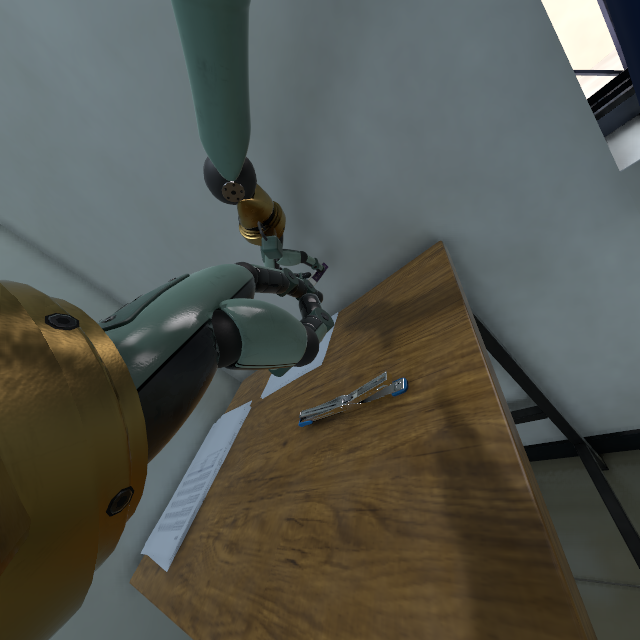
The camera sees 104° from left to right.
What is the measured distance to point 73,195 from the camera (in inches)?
21.41

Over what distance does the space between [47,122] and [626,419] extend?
4.524ft

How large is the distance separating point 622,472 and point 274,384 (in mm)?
906

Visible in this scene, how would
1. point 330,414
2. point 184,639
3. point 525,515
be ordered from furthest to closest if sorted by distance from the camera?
point 184,639, point 330,414, point 525,515

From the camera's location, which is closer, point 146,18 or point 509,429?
point 509,429

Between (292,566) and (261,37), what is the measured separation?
609 mm

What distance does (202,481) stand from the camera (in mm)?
530

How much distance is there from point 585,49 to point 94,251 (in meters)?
4.837

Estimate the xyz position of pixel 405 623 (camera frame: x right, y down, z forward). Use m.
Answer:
(0.051, 0.181, 0.147)

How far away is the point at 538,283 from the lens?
43.7cm

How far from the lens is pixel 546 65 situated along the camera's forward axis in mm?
283

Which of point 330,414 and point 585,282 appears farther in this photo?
point 585,282

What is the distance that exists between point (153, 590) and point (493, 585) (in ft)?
1.770

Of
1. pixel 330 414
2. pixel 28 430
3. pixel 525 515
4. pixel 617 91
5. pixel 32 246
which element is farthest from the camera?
pixel 32 246

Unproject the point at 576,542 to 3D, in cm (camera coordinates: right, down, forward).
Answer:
(63.4, 55.0, 60.9)

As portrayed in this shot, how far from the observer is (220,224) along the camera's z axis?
0.507 meters

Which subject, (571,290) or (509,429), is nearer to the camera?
(509,429)

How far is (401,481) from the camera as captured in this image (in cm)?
20.4

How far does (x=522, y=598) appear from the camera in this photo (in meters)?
0.121

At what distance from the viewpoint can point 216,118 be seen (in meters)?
0.209

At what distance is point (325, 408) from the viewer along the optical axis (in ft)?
1.085

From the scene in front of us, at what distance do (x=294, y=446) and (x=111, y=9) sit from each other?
0.658 meters

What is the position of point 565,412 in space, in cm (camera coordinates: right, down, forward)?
(61.5, 23.2, 61.8)
